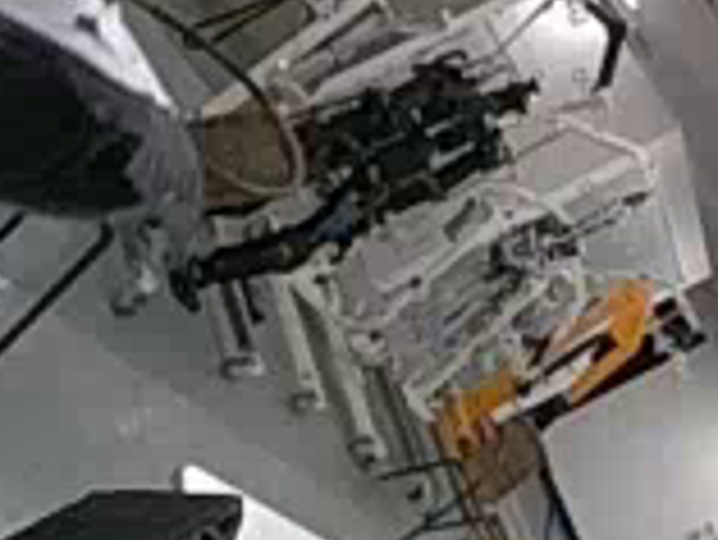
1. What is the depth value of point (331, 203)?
3483 millimeters
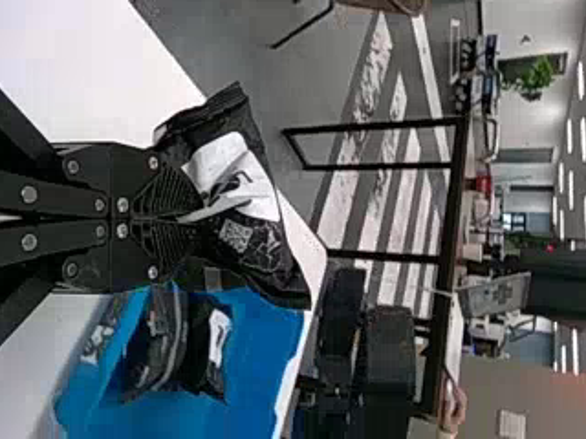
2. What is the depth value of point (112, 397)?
451 millimeters
